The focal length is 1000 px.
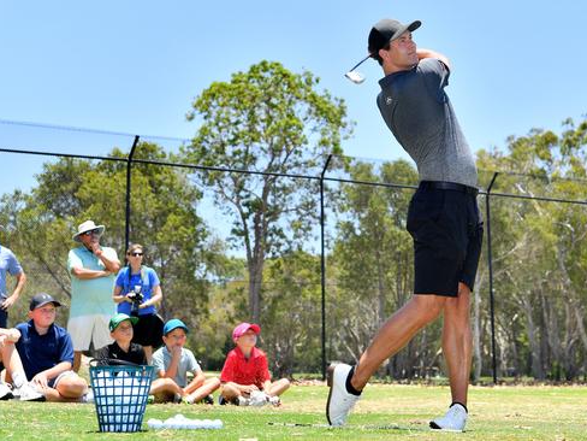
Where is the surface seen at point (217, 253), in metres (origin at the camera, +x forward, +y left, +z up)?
(23.65, 1.81, -0.78)

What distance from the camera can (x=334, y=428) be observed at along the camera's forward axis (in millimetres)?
5021

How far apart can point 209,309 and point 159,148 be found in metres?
4.19

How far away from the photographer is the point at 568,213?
1457 inches

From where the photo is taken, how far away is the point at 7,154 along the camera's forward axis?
15.0 meters

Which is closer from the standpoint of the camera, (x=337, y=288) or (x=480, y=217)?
(x=480, y=217)

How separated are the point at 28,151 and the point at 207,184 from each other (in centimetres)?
952

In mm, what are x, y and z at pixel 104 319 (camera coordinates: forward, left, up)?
(10522, 1993, -1044)

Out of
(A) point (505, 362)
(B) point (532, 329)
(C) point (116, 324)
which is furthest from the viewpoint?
(A) point (505, 362)

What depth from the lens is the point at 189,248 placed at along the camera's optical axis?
2420 cm

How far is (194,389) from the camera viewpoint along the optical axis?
905 centimetres

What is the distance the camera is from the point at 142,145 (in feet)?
61.7

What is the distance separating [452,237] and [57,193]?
18320mm

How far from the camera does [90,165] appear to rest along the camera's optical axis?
2359cm

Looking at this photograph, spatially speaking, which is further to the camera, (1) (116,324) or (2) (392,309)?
(2) (392,309)

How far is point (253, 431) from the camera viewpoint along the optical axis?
473cm

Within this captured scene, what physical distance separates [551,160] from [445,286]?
42580 millimetres

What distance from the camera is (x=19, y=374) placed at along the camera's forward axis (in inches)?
323

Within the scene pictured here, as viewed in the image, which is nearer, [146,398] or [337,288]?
[146,398]

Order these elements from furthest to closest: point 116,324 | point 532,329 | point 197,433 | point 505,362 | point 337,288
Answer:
point 505,362 → point 532,329 → point 337,288 → point 116,324 → point 197,433

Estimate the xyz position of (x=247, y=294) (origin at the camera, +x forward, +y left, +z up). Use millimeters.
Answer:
(23268, 1079, -1725)

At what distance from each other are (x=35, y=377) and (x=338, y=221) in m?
16.9

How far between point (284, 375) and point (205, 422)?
17.2 meters
